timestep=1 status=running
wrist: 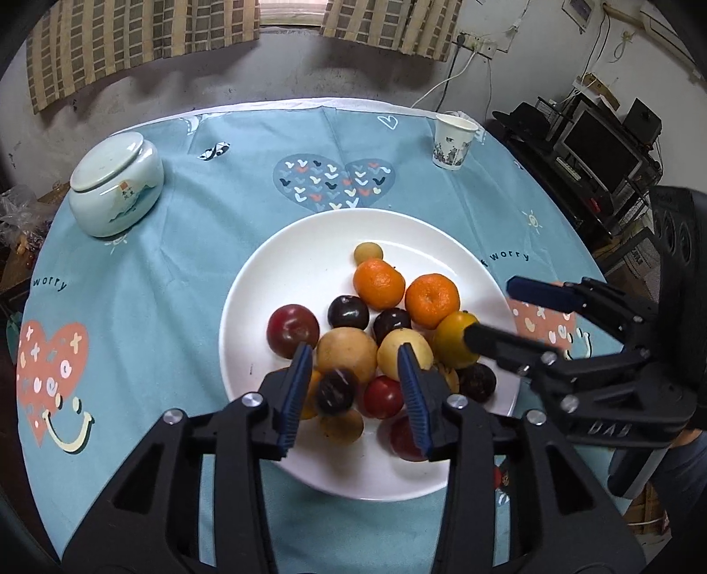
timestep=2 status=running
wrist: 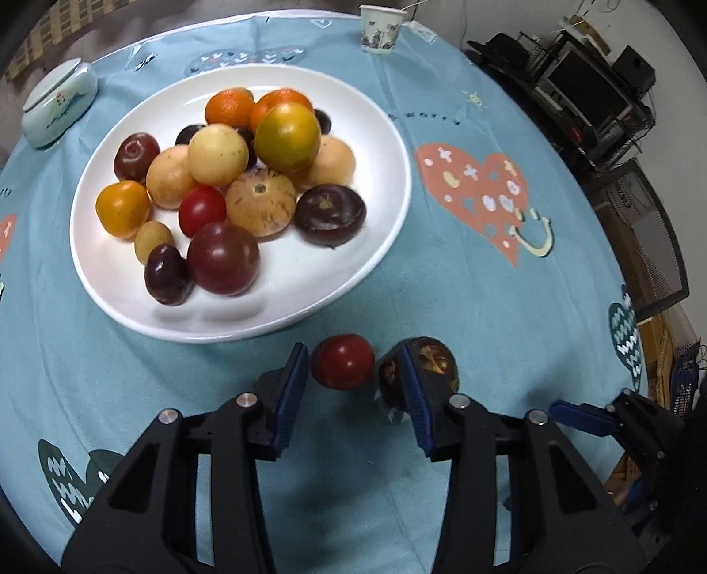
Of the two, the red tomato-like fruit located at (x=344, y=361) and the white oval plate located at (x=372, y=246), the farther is the white oval plate.
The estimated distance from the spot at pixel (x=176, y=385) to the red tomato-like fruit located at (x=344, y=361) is 0.10 m.
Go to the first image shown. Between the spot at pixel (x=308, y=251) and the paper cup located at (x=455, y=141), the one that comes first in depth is the spot at pixel (x=308, y=251).
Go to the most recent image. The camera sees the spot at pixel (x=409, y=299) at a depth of 0.17 m.
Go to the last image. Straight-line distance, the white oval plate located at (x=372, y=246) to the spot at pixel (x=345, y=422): 0.10 m.
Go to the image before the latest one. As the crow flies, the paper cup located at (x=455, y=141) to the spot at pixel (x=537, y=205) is 0.20 m.
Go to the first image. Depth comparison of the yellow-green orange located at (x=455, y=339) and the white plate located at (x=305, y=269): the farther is the white plate.
